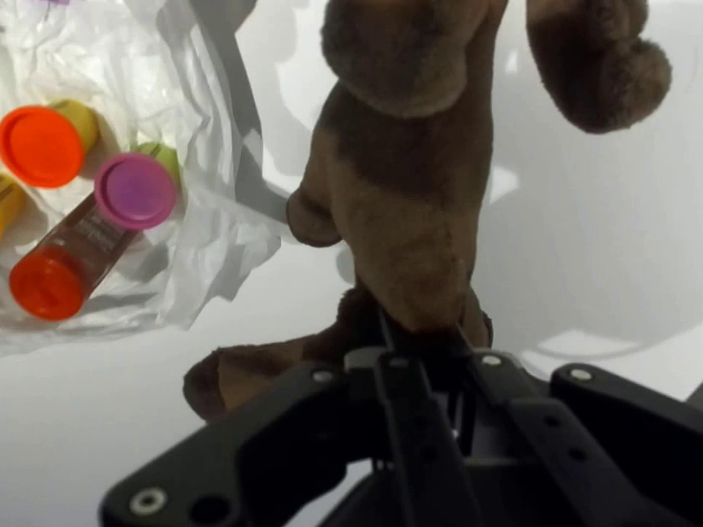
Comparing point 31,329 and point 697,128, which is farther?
point 697,128

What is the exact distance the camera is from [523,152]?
1.289 ft

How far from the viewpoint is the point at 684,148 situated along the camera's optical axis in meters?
0.40

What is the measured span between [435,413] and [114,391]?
0.47 metres

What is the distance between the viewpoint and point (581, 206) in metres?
0.41

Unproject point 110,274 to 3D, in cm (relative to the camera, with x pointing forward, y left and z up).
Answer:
(41.0, 18.9, -0.8)

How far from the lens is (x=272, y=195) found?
0.40 meters

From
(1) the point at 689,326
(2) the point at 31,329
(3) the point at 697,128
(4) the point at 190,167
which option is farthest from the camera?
(1) the point at 689,326

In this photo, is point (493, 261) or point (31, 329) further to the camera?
point (493, 261)

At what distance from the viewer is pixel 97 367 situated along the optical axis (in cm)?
47.8

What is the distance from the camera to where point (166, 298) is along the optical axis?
0.35 m

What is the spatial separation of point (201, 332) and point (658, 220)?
376 millimetres

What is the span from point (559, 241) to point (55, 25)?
38.3 cm

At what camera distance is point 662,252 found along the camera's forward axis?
436mm

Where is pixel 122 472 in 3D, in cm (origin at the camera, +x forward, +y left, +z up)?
(54.9, 24.0, -22.0)

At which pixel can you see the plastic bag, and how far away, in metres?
(227, 241), 0.333 metres

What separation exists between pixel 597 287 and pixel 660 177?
0.10m

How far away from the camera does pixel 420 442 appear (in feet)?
0.30

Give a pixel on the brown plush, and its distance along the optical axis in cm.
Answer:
(411, 219), 13.7 cm
